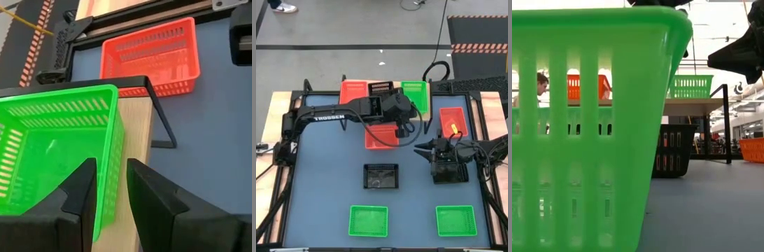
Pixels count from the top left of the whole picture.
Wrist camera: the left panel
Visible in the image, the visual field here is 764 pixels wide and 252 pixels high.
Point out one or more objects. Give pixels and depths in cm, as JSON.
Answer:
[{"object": "green basket", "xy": [36, 154], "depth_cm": 25.0}]

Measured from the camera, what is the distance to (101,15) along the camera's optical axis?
49.8 centimetres

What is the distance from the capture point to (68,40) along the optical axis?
50.0cm

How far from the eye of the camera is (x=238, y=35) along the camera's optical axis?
6.48 inches

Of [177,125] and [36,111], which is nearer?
[36,111]

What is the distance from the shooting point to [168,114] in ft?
1.231

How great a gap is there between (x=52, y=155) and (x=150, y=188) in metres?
0.189

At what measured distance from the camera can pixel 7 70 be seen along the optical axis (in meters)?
1.936

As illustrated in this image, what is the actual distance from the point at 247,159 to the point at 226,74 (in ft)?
0.439

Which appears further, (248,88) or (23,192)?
(248,88)

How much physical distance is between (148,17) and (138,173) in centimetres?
44.0

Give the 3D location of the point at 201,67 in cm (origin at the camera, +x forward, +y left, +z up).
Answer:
(38.7, -12.0, 9.5)

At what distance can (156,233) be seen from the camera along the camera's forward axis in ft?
0.243

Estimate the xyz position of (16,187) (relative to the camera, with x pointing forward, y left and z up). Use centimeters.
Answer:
(24.2, 12.5, -7.0)

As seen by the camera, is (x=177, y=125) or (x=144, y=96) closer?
(x=144, y=96)

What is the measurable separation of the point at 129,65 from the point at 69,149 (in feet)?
0.814

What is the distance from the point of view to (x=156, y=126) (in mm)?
372

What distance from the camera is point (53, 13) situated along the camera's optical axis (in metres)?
2.016
